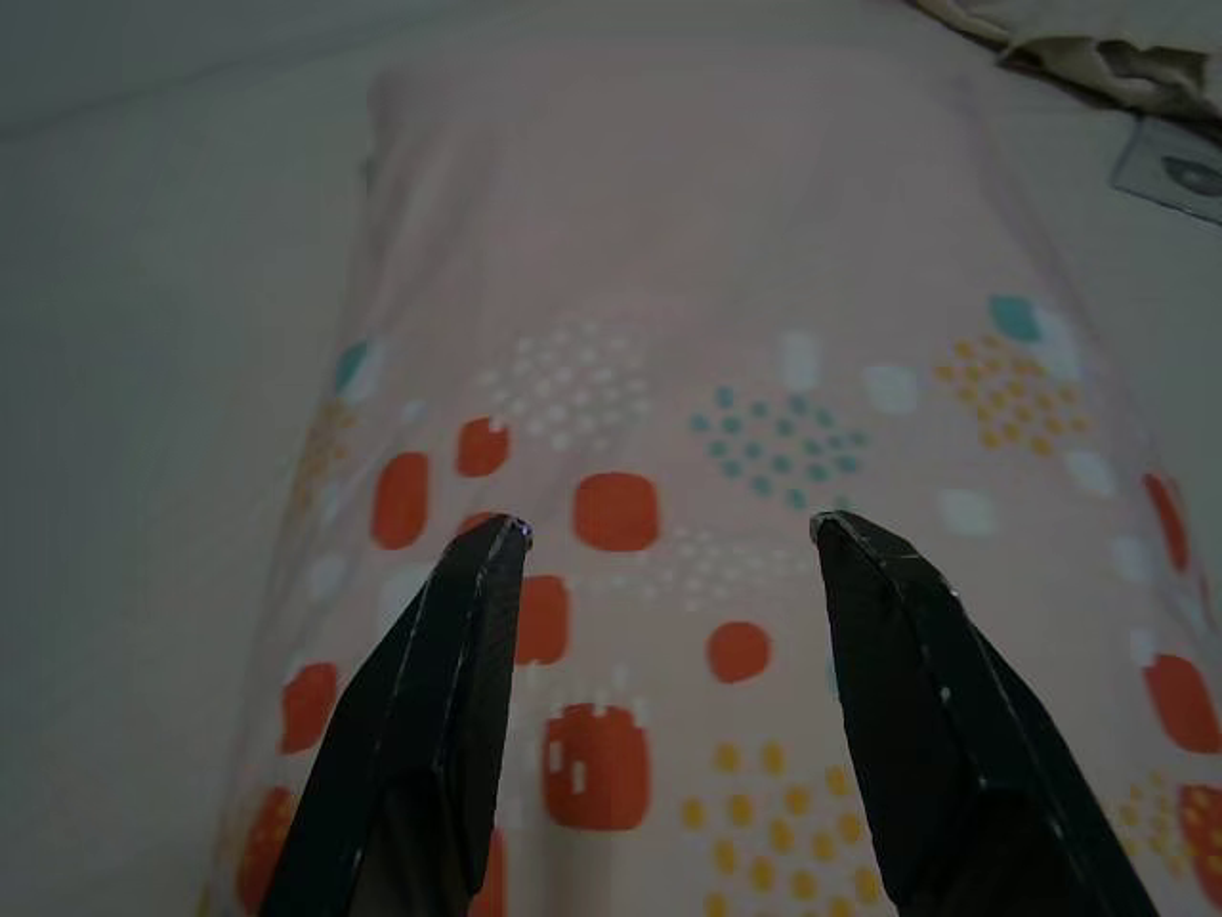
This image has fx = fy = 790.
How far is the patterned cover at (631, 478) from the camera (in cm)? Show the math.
True size ≈ 35.5 cm
Edge pixels: (298, 478), (1169, 478)
Size in the image = 1169 − 298 = 871 px
Distance = focal length × true size / size in the image = 790 × 35.5 / 871 = 32.2 cm
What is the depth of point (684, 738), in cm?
23.1
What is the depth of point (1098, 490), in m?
0.287
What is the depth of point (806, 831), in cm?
21.9
